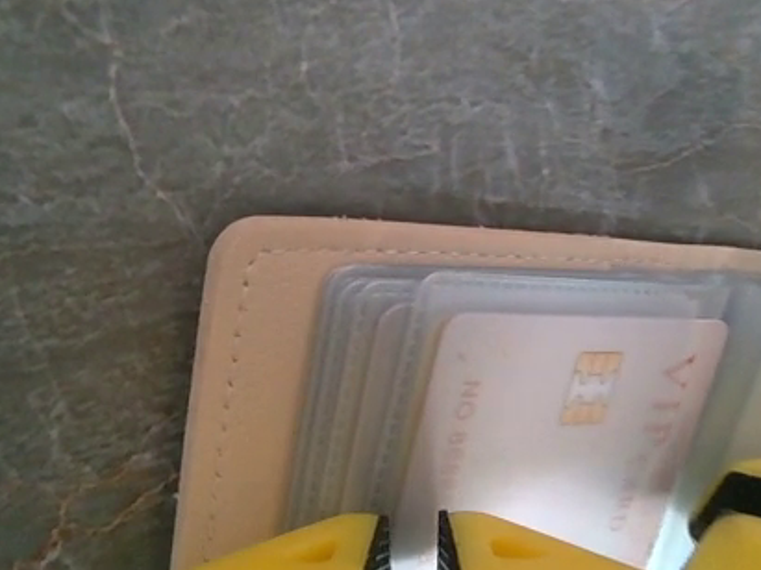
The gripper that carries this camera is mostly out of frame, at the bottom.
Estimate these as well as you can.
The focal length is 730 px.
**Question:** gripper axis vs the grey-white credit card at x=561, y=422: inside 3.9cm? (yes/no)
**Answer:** Yes

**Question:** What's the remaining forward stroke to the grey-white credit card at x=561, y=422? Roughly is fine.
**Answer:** About 2cm along the axis.

